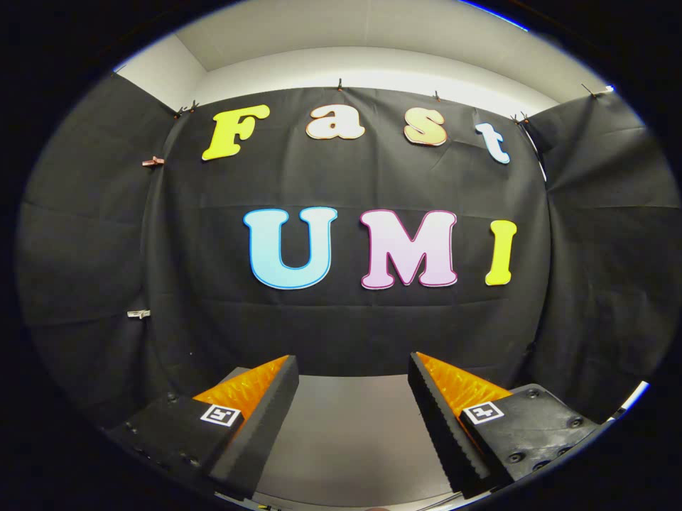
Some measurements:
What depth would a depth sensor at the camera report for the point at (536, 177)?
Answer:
The picture puts the point at (536, 177) at a depth of 0.834 m.
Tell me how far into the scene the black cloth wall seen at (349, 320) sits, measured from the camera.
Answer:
Looking through the camera, the black cloth wall seen at (349, 320) is about 0.773 m away.
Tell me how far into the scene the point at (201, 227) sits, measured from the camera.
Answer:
The point at (201, 227) lies at roughly 0.733 m from the camera.
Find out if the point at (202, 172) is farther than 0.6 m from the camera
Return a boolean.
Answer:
True
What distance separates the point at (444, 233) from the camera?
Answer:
From the viewpoint of this photo, the point at (444, 233) is 0.798 m away.
